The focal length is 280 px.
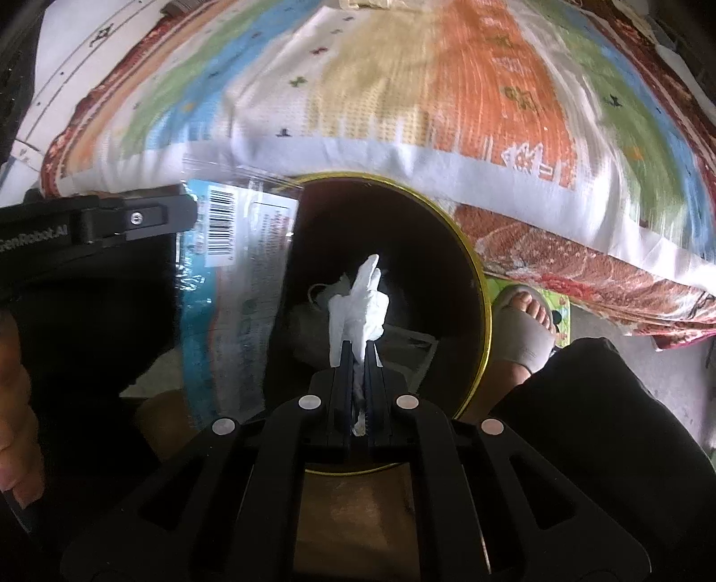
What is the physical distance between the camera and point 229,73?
0.22 meters

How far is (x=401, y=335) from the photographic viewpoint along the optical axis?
1.066 feet

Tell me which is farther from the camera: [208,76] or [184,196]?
[208,76]

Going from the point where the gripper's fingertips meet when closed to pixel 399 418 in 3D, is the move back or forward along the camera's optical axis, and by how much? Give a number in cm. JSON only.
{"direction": "back", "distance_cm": 5.5}

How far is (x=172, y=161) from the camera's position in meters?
0.23

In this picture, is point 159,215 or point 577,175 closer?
point 159,215

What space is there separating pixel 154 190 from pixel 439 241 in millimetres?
324

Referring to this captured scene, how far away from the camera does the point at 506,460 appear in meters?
0.05

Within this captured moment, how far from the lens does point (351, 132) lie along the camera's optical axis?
0.613 feet

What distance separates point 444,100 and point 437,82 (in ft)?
0.08

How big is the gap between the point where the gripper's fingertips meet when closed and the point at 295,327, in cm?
24.9

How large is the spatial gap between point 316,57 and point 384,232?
19.8cm

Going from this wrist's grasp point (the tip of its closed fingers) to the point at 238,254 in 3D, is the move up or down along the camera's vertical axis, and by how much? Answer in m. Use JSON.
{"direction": "up", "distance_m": 0.055}

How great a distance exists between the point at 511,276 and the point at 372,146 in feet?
0.73

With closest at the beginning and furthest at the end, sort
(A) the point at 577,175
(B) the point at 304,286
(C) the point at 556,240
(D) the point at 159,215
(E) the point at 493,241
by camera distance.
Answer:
(D) the point at 159,215, (A) the point at 577,175, (C) the point at 556,240, (E) the point at 493,241, (B) the point at 304,286

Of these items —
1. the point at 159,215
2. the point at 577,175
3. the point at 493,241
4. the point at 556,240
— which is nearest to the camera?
the point at 159,215

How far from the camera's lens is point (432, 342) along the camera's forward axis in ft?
0.99

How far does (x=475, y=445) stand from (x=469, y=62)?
284mm

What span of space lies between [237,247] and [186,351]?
0.240 ft

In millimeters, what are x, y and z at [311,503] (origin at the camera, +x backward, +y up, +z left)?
(-208, -221, 44)

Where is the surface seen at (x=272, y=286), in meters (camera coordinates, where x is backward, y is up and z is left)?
(-0.199, -0.002, 0.062)

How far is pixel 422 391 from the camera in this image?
26.2 centimetres

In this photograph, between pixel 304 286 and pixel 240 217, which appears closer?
pixel 240 217

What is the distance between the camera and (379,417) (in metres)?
0.07

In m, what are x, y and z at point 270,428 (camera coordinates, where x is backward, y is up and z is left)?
(-0.065, -0.040, 0.023)

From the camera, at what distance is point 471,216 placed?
0.690ft

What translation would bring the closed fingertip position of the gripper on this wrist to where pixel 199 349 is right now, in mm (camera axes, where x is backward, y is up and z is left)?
(-22, -5, 100)
